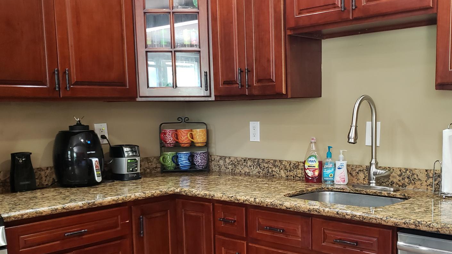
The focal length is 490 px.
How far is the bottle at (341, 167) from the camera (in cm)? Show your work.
Edge pixels: (341, 150), (341, 185)
Real span: about 18.9 cm
Span in pixels = 185 - 150 = 35 px
Depth = focal length * real span / span in pixels = 490 * 18.9 / 35 = 264.6 cm
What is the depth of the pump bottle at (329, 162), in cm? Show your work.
Edge pixels: (329, 145), (327, 184)
Real span: about 20.9 cm
Span in pixels = sqrt((329 - 327)^2 + (184 - 145)^2) = 39 px
Depth = focal length * real span / span in pixels = 490 * 20.9 / 39 = 262.6 cm
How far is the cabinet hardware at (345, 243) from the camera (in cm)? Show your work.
Edge pixels: (333, 240), (357, 244)
Real span: about 9.6 cm
Span in pixels = sqrt((357 - 333)^2 + (244 - 240)^2) = 24 px
Depth = focal length * real span / span in pixels = 490 * 9.6 / 24 = 196.0 cm
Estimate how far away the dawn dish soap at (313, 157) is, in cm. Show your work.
Edge pixels: (313, 137), (313, 182)
Real span: about 25.0 cm
Span in pixels = 182 - 137 = 45 px
Depth = focal length * real span / span in pixels = 490 * 25.0 / 45 = 272.2 cm
